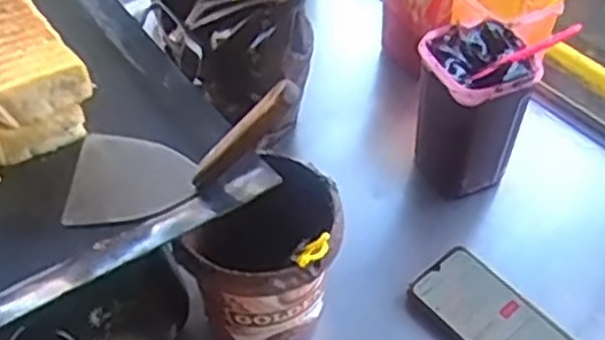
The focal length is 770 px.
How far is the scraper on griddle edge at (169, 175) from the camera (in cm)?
57.0
